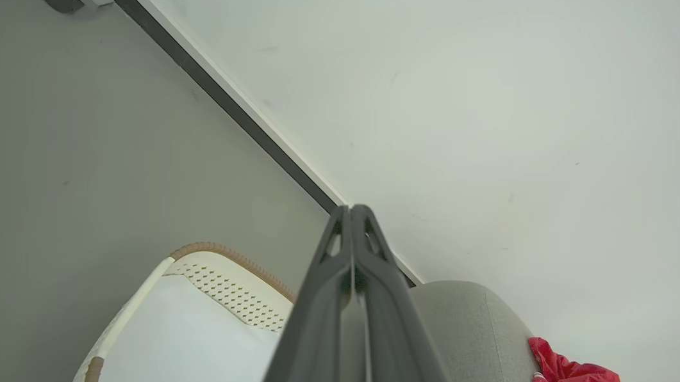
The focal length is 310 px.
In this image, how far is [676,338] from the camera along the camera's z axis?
99.6cm

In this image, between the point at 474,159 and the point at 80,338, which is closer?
the point at 80,338

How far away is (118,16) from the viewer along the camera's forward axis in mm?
641

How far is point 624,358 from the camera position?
1.111 meters

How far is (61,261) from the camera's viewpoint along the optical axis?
402mm

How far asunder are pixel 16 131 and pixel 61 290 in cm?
23.4

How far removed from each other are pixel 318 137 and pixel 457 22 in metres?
0.384

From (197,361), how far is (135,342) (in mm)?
88

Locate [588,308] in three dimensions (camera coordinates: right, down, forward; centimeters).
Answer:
(80.6, 38.3, 97.7)

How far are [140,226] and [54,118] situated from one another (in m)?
0.208

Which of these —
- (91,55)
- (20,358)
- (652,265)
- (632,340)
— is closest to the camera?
(20,358)

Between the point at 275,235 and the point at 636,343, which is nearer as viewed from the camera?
the point at 275,235

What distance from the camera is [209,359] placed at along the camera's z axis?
17.48 inches

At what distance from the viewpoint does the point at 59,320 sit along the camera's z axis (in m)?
0.375

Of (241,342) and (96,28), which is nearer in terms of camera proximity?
(241,342)

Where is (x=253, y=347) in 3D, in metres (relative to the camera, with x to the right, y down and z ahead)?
(-0.139, 0.252, 0.503)

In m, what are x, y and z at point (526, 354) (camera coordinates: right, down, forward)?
(0.360, 0.317, 0.587)

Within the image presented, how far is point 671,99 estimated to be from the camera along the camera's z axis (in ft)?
1.896

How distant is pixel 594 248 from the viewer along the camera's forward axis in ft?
2.716

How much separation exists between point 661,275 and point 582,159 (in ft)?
1.688

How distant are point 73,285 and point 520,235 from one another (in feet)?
3.133

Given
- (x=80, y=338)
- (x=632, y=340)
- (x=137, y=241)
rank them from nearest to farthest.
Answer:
(x=80, y=338), (x=137, y=241), (x=632, y=340)

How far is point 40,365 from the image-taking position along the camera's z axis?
344 mm
